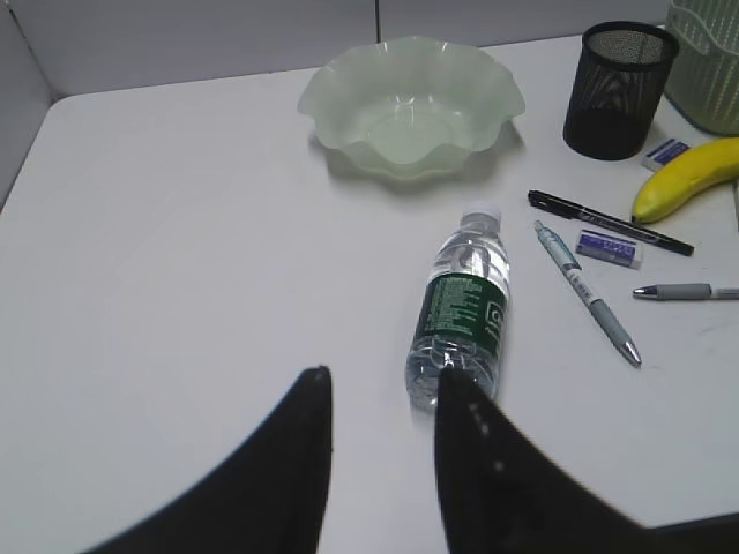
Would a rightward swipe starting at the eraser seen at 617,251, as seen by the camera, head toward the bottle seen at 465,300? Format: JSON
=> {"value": "no"}
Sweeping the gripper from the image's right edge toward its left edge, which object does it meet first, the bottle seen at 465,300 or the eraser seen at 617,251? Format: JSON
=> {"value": "the eraser"}
